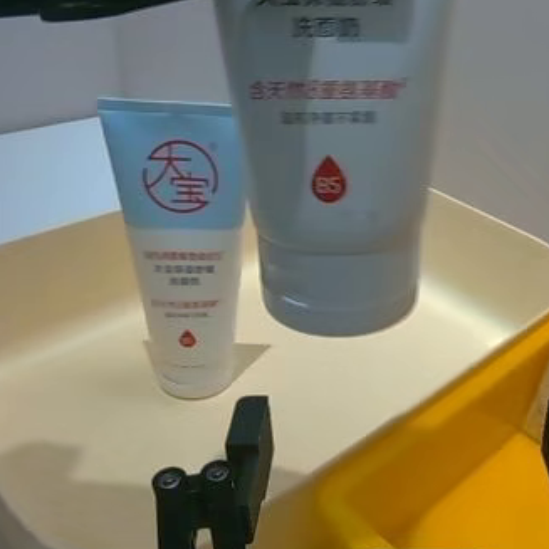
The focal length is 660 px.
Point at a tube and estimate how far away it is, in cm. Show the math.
Pixel: (173, 153)
Edge pixels: (133, 252), (240, 230)
Size in pixels = √((240 − 133)² + (252 − 230)²) = 109 px
True size ≈ 5.9 cm
Depth = focal length × true size ÷ size in pixels = 660 × 5.9 ÷ 109 = 35.7 cm
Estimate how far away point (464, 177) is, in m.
0.483
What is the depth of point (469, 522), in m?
0.342
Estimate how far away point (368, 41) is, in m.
0.150
